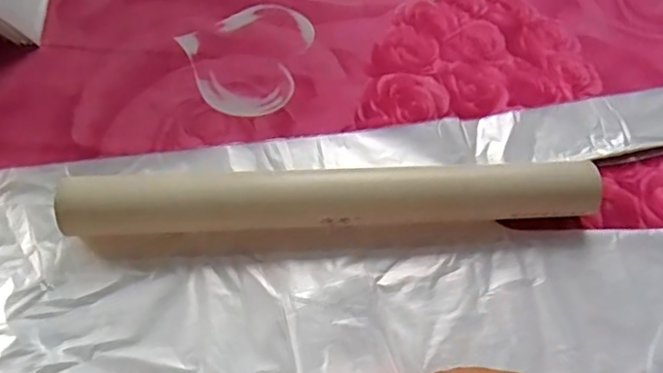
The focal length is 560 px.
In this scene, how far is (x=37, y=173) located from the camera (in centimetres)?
39.5

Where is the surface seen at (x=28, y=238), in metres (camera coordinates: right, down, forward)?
(-0.201, 0.034, 0.369)

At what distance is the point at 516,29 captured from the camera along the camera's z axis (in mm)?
506

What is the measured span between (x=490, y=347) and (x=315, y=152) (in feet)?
0.596

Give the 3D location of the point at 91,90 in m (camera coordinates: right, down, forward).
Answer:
(-0.190, -0.076, 0.441)

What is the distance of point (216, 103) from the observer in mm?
446

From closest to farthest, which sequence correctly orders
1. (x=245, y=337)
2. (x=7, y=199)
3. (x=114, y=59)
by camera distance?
(x=245, y=337) → (x=7, y=199) → (x=114, y=59)

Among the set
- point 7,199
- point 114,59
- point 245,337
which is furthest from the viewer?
point 114,59

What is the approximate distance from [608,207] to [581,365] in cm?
12.7

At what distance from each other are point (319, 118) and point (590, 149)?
0.214 m

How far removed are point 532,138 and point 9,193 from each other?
38.7cm

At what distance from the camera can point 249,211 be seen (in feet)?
1.175

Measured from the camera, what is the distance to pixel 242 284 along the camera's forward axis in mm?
361

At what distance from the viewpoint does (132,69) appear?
455mm

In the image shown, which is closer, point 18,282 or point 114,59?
point 18,282

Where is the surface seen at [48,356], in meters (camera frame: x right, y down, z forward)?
(-0.168, 0.100, 0.329)

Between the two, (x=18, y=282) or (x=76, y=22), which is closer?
(x=18, y=282)

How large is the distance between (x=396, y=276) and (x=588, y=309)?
0.128m

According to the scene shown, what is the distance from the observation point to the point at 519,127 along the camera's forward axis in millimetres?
439

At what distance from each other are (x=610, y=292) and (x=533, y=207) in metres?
0.075

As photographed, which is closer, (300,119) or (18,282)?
(18,282)

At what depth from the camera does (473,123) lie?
1.444 ft

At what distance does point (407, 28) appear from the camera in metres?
0.500
